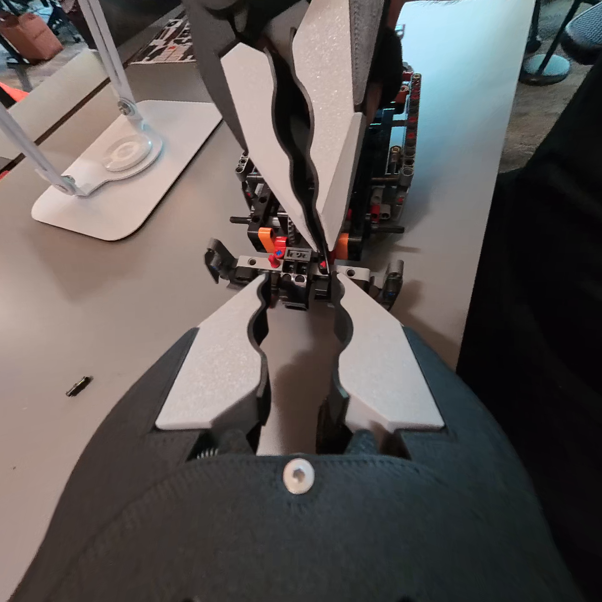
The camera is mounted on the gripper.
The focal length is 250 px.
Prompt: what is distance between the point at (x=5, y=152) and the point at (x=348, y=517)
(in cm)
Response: Somewhere around 61.9 cm.

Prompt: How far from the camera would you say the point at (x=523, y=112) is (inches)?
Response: Maybe 49.7 in.

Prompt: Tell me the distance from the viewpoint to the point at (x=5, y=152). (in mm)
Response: Depth: 379 mm.

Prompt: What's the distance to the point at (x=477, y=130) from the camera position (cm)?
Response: Its depth is about 23.6 cm.

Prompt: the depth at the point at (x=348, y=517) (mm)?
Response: Close to 44 mm.

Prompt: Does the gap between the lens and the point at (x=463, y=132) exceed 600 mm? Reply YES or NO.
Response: NO

